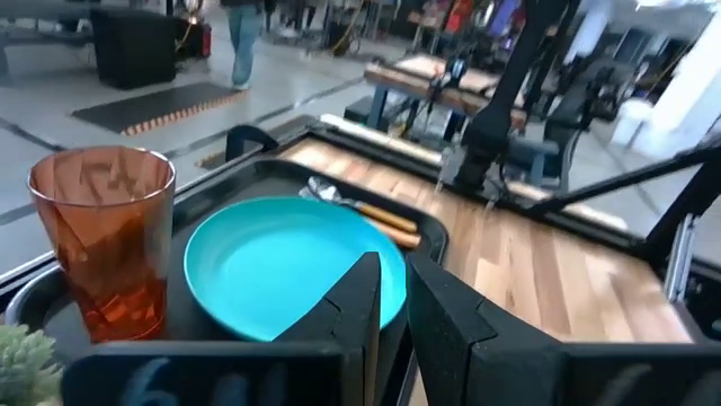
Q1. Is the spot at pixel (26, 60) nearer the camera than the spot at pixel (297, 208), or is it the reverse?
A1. The spot at pixel (297, 208)

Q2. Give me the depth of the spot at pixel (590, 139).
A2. 14.8 ft

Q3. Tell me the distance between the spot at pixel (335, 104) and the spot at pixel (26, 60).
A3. 8.8 ft

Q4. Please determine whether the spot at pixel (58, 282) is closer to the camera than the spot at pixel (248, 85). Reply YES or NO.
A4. YES

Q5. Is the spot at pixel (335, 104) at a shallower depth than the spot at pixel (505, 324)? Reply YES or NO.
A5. NO

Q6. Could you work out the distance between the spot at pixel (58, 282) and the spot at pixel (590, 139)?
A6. 17.4 ft

